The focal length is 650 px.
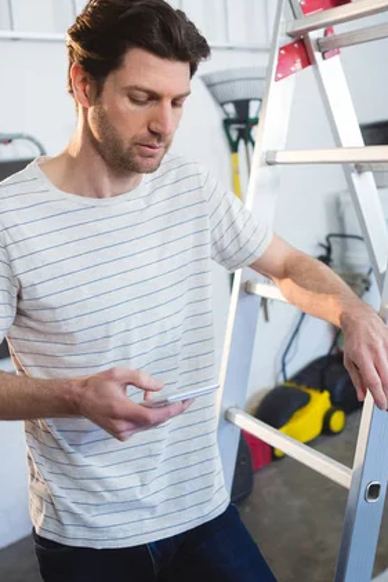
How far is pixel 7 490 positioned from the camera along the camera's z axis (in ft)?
8.82

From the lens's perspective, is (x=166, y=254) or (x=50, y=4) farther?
(x=50, y=4)

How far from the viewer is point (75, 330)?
1.18 m

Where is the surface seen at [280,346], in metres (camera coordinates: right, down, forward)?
(0.49, 0.32, 3.67)

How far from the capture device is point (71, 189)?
1223 millimetres

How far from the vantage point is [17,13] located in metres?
2.44

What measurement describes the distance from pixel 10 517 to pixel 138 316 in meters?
1.84

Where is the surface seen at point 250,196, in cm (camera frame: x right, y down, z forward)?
(14, -23, 155)

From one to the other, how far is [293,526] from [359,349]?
1.84 m

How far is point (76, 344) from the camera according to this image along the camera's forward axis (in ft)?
3.92

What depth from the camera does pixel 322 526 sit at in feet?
8.75

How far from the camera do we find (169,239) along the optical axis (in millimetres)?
1295

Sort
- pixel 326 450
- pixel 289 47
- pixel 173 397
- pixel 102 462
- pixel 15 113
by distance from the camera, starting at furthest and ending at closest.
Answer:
pixel 326 450 > pixel 15 113 > pixel 289 47 > pixel 102 462 > pixel 173 397

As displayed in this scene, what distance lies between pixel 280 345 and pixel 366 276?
618 mm

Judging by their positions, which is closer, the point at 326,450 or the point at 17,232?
the point at 17,232

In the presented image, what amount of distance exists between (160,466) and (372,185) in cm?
82

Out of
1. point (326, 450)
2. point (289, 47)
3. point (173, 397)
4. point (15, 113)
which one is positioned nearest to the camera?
point (173, 397)

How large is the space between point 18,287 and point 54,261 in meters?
0.08

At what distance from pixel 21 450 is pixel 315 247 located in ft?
6.59

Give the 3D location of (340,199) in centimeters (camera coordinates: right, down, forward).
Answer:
(87, -55, 379)

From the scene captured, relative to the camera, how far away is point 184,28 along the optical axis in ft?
3.85

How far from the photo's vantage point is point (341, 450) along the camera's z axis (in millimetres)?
3233

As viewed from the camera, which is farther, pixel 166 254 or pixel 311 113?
pixel 311 113
